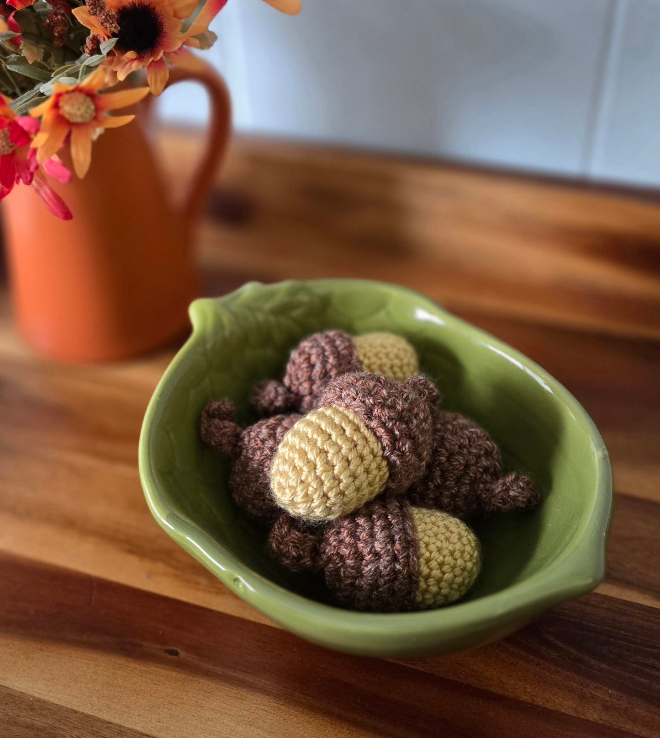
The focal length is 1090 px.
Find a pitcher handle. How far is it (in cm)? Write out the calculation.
Pixel: (214, 132)
Edge pixels: (189, 228), (206, 62)
Size in pixels = √((206 − 189)² + (228 − 62)²) = 167 px
Physical size ≈ 8.8 cm
Distance from the camera = focal length × physical size / size in pixels = 1090 × 8.8 / 167 = 57.4 cm
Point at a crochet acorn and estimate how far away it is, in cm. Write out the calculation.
Pixel: (383, 556)
Edge pixels: (268, 544), (479, 563)
Size in pixels = √((479 − 268)² + (563 − 544)²) = 212 px
Physical size ≈ 8.0 cm
Distance from the camera = focal length × physical size / size in pixels = 1090 × 8.0 / 212 = 41.1 cm
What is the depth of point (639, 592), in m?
0.465
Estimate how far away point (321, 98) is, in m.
0.625
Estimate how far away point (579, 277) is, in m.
0.602
